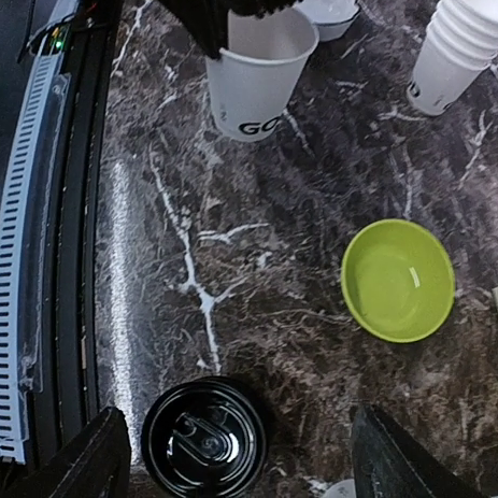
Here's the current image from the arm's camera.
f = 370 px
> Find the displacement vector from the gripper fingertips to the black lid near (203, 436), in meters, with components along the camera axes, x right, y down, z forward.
(-0.028, 0.093, 0.153)
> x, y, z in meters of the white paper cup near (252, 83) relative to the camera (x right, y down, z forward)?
(0.008, -0.111, 0.245)
